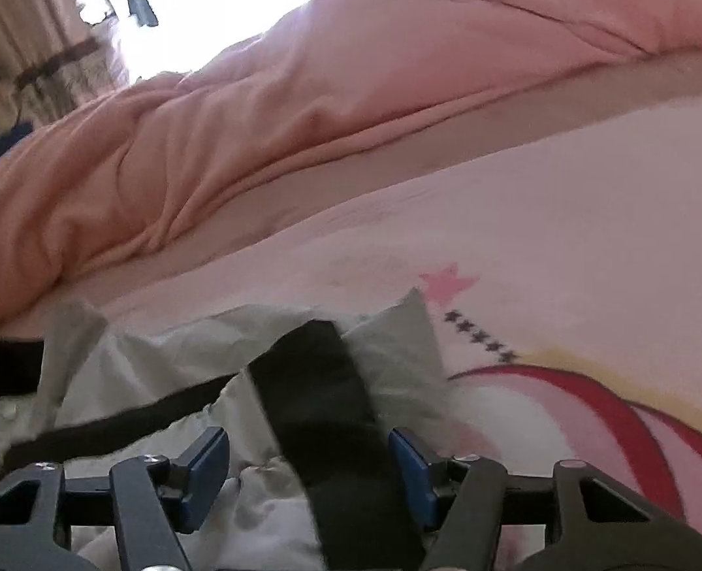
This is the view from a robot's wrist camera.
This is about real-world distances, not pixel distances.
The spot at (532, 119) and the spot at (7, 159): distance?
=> around 60.9 centimeters
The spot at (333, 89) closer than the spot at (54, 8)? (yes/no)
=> yes
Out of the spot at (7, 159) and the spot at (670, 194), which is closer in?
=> the spot at (670, 194)
